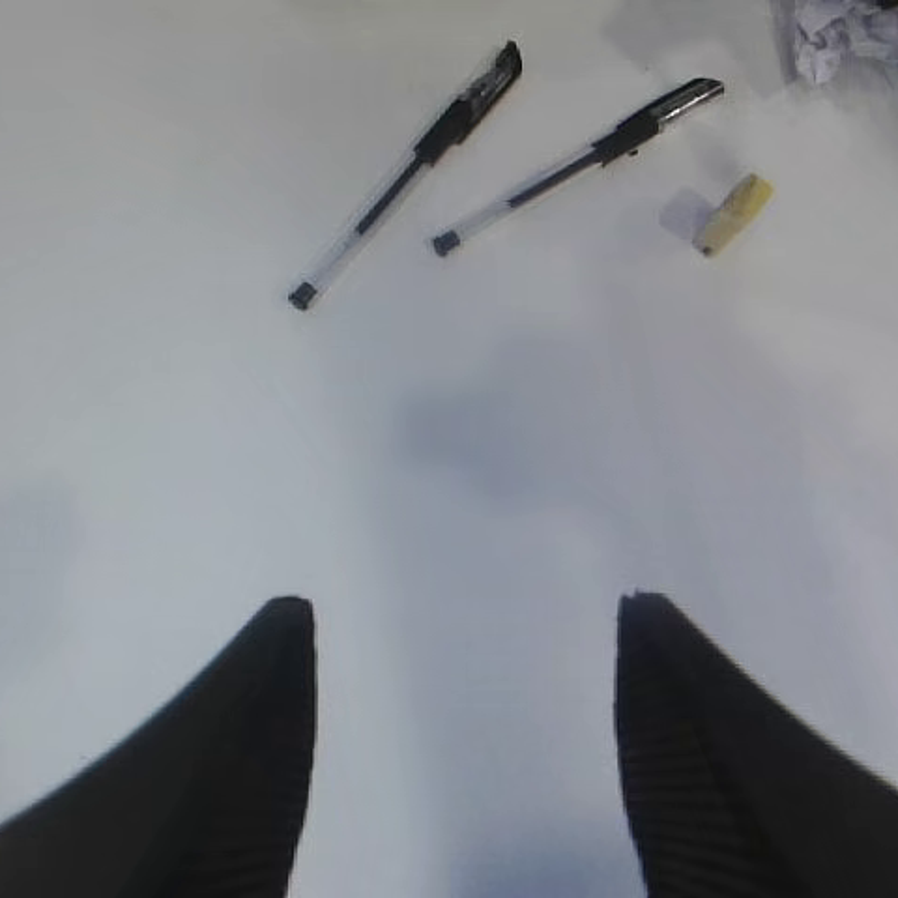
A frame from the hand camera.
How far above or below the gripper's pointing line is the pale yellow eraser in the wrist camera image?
up by 2.2 centimeters

